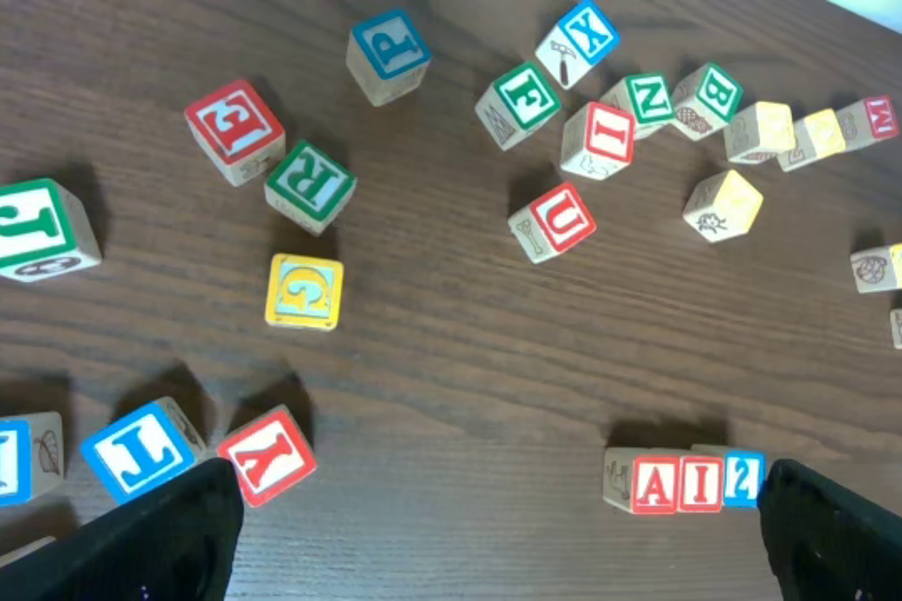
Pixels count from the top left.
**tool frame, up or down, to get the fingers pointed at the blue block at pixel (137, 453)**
down

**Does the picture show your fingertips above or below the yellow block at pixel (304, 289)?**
below

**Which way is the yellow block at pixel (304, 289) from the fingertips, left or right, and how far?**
0.083 m to the left

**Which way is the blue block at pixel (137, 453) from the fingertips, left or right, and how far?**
0.139 m to the left

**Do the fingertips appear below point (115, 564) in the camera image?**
no

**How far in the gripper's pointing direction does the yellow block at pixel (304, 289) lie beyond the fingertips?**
0.143 m

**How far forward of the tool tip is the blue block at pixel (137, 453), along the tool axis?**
0.090 m

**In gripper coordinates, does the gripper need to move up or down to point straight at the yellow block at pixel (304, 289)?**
down

